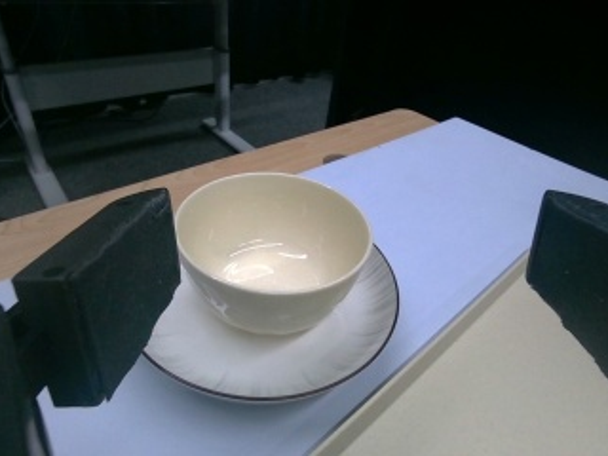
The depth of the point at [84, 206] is 40 centimetres.
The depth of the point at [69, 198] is 147 centimetres.
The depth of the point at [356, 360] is 24 centimetres.
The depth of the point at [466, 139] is 57 centimetres.
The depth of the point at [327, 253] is 30 centimetres.
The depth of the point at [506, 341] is 29 centimetres.
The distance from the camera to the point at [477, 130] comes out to 60 centimetres.
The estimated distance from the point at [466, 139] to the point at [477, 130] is 5 centimetres.
